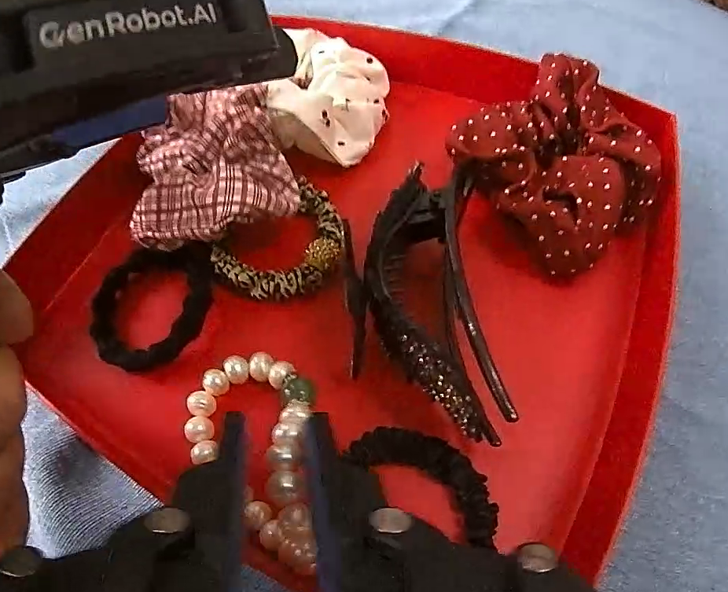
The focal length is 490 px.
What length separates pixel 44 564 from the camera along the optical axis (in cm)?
5.9

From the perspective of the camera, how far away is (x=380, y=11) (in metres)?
0.307

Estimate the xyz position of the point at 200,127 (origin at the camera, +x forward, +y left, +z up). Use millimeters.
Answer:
(187, 67, 72)

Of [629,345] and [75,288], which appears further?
[75,288]

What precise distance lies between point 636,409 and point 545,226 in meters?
0.073

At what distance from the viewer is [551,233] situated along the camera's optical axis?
16.9 centimetres

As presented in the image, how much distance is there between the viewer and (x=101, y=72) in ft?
0.194

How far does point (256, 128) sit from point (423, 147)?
8.4cm

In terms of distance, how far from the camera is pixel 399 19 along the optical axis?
0.298 metres

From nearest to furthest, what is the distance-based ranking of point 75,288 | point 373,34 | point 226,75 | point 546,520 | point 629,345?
1. point 226,75
2. point 546,520
3. point 629,345
4. point 75,288
5. point 373,34

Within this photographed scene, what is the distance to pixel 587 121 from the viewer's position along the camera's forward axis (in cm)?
18.1

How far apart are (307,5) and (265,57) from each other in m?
0.289

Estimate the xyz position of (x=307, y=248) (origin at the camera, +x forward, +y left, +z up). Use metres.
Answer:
(0.193, 0.023, 0.019)

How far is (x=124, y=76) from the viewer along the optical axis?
63mm

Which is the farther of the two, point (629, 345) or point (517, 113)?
point (517, 113)

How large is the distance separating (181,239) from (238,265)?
24mm

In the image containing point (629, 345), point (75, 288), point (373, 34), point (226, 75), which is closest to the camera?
point (226, 75)

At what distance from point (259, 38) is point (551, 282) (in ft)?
0.468

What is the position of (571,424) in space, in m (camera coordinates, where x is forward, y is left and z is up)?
(0.153, -0.074, -0.043)

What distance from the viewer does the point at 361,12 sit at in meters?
0.309

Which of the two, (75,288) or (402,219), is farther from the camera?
(75,288)

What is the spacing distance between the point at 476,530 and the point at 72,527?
0.139 metres

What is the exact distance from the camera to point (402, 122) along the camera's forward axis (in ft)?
0.762
